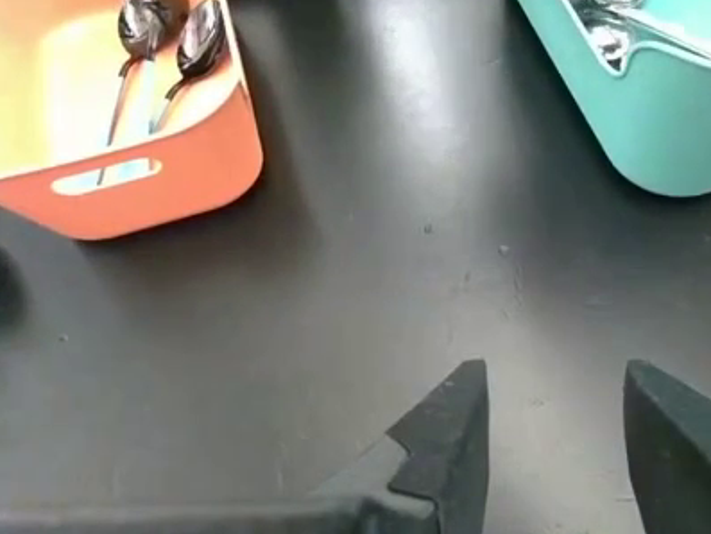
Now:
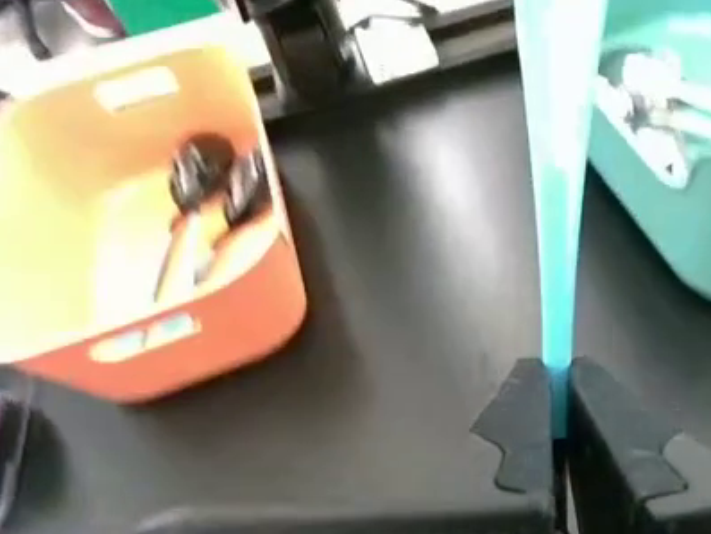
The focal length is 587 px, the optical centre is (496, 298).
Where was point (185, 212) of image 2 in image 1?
[137, 58]
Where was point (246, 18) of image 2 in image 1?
out of view
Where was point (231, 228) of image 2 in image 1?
[186, 79]
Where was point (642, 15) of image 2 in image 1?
out of view
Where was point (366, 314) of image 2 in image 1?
[319, 175]
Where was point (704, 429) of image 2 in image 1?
[618, 298]
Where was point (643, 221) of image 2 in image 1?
[586, 107]
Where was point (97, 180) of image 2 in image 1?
[37, 13]
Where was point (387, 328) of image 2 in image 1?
[340, 190]
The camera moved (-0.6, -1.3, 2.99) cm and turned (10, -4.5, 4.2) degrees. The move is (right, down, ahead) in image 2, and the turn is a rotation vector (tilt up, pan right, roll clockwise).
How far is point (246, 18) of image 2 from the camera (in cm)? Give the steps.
In image 1: out of view, so can't triangulate
Depth by eye ≈ 36.5 cm
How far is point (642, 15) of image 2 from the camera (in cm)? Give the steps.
In image 1: out of view, so can't triangulate
Depth by eye ≈ 42.0 cm
